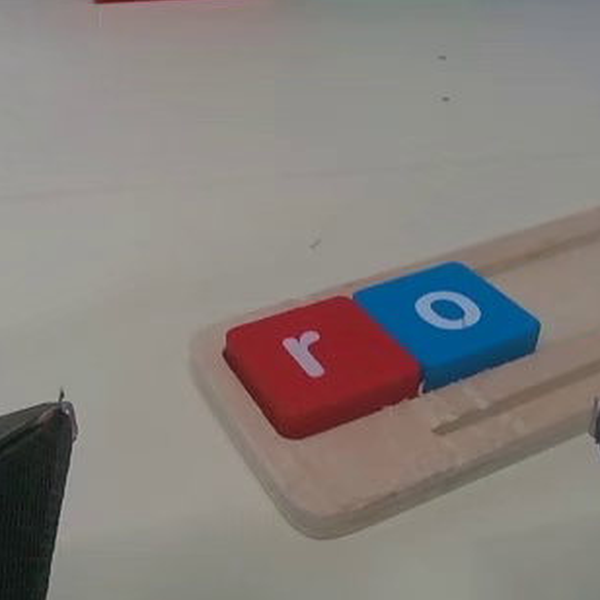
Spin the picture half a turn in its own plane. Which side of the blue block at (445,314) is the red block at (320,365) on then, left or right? right
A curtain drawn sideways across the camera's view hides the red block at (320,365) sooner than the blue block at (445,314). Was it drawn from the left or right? left
